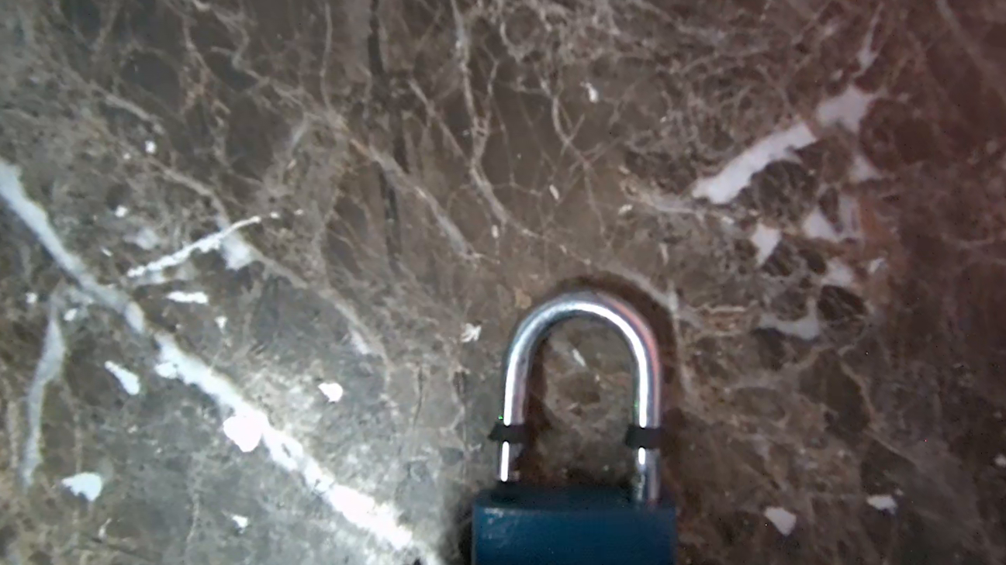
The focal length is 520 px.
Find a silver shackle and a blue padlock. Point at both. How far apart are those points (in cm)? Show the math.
Silver shackle: pixel (595, 304), depth ≈ 10.1 cm
Blue padlock: pixel (575, 549), depth ≈ 9.2 cm
Gap across the image ≈ 4.0 cm
Depth gap = 10.1 − 9.2 = 0.9 cm
Straight-line distance = √(gap across the image² + depth gap²) = √(4.0² + 0.9²) = 4.1 cm
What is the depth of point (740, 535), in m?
0.10
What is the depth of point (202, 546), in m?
0.11
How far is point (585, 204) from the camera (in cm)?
10.7
